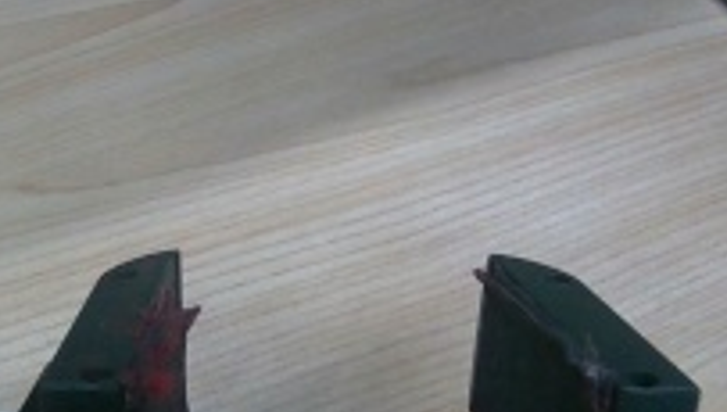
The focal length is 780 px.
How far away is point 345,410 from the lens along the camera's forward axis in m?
0.134

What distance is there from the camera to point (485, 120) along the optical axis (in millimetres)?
190

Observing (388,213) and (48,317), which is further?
(388,213)

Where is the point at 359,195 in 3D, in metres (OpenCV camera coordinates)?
(-0.001, -0.002, 0.169)

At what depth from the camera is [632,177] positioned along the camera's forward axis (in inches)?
7.17

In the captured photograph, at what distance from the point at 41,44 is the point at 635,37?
0.152 metres

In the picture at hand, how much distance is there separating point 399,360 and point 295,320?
0.068 ft

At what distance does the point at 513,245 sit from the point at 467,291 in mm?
16

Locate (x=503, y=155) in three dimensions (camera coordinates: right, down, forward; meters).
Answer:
(0.031, -0.011, 0.182)

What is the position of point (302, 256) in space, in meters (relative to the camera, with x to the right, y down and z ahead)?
(-0.013, 0.010, 0.157)

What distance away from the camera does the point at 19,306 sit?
0.461 ft

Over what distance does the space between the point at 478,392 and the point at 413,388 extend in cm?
3.3

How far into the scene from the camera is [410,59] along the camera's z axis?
202mm

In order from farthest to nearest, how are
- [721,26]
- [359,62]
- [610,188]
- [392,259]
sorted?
1. [721,26]
2. [359,62]
3. [610,188]
4. [392,259]

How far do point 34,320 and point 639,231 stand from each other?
0.408ft

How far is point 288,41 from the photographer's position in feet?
0.664

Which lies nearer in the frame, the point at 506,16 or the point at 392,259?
the point at 392,259

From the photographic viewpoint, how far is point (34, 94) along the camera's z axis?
0.589 feet

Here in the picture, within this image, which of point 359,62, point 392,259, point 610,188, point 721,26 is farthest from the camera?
point 721,26

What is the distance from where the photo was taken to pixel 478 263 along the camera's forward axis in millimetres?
160

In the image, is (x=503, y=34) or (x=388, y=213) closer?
(x=388, y=213)

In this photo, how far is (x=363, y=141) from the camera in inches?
7.11

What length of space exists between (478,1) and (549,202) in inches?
2.83
